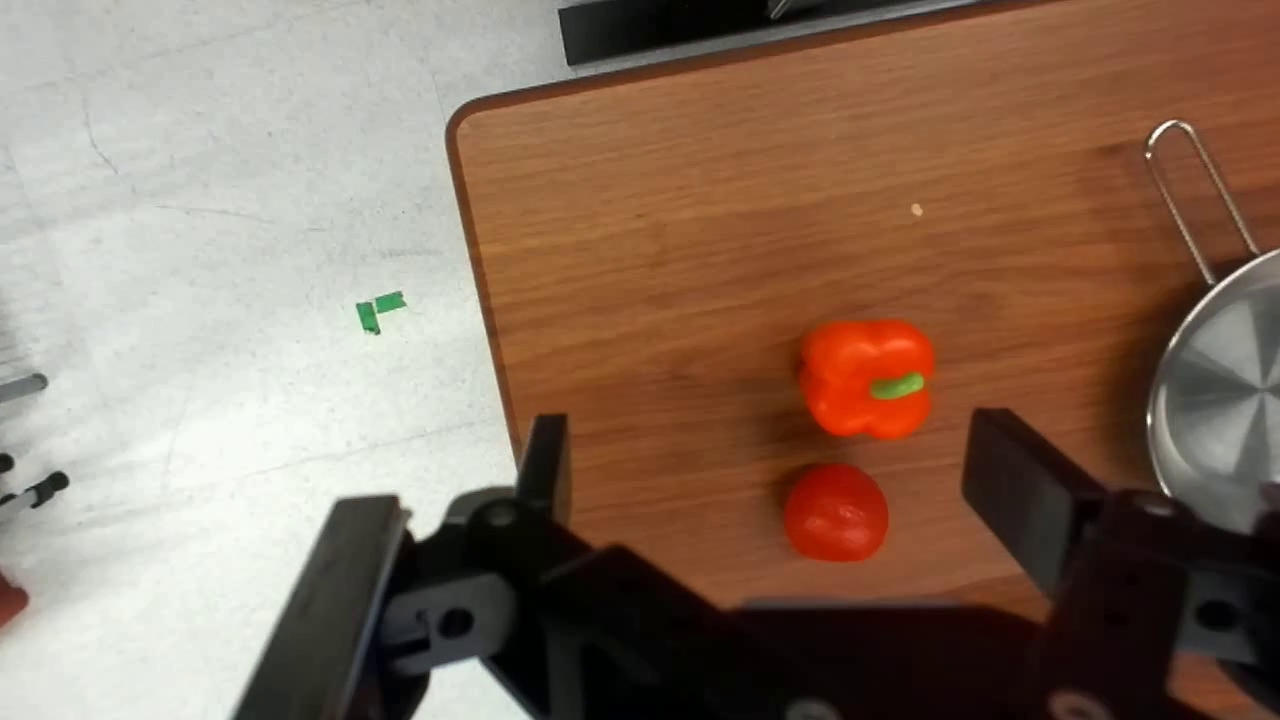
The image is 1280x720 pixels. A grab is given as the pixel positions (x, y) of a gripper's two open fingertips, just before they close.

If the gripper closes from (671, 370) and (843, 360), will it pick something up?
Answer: No

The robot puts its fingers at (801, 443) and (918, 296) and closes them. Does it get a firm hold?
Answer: Yes

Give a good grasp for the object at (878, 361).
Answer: [[778, 374], [944, 376]]

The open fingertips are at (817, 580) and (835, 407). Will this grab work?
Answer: No

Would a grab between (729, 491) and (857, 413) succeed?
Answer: No

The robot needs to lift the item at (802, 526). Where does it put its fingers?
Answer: [[762, 538], [887, 460]]

